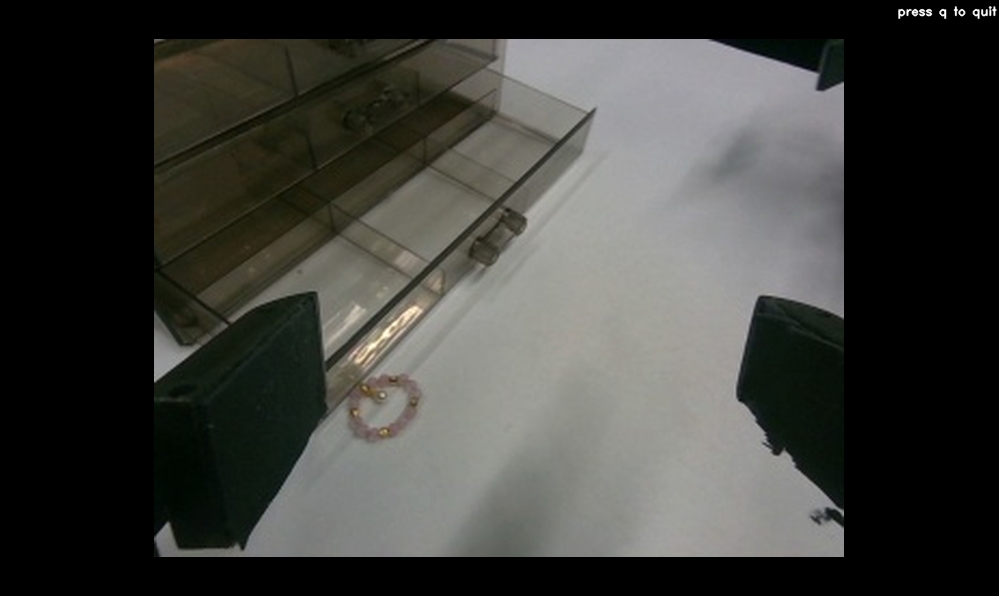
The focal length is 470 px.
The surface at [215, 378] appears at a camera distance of six centimetres.
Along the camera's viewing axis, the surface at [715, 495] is seventeen centimetres out.
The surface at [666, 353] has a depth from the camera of twenty-one centimetres.
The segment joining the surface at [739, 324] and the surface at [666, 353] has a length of four centimetres.
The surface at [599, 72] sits thirty-seven centimetres from the camera.
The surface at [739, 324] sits twenty-two centimetres from the camera.
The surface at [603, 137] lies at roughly thirty-one centimetres from the camera.
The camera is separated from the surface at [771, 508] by seventeen centimetres.
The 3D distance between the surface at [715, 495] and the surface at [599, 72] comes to thirty-two centimetres.
